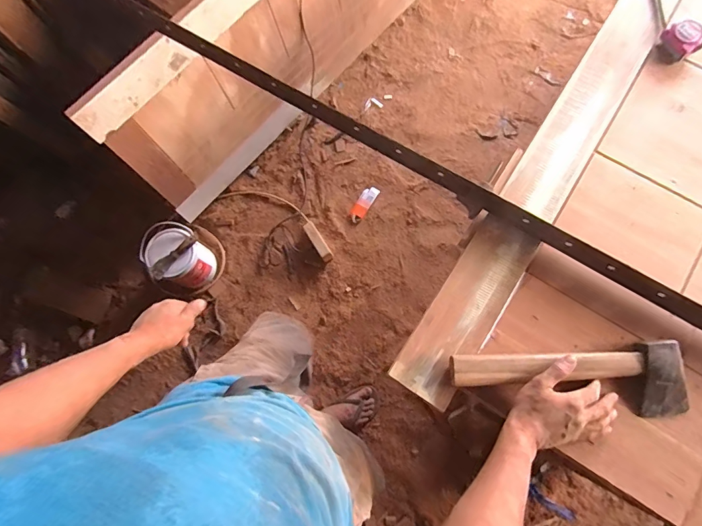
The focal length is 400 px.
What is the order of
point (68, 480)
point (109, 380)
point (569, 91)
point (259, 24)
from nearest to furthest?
point (68, 480) < point (109, 380) < point (569, 91) < point (259, 24)

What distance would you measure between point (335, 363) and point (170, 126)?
3.176ft

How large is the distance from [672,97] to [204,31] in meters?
1.22

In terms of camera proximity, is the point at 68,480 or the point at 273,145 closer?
the point at 68,480

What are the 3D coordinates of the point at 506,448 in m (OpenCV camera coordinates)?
(0.204, 0.245, 0.512)

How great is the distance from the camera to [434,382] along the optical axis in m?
0.61

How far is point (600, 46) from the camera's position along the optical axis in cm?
80.5

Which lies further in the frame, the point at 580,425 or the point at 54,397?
the point at 580,425

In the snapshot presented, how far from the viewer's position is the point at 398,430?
4.504 ft

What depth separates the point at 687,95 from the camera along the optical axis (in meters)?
0.79

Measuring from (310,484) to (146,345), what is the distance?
0.33 meters

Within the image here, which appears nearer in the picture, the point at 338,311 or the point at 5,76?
the point at 338,311

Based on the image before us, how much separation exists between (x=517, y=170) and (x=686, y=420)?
47.3 cm

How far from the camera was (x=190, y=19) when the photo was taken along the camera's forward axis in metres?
1.21

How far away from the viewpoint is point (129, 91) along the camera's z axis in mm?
1178

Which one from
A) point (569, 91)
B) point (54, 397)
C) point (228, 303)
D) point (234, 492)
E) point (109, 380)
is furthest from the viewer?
point (228, 303)

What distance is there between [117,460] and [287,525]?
0.14 m

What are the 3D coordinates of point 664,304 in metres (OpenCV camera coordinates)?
(0.496, 0.067, 0.623)

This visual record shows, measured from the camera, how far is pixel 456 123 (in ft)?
5.60

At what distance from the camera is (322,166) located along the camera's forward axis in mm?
1669

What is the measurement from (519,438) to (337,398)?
0.98 meters

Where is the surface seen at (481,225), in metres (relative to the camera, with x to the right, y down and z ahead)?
(0.223, -0.062, 0.685)

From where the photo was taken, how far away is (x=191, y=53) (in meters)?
1.26
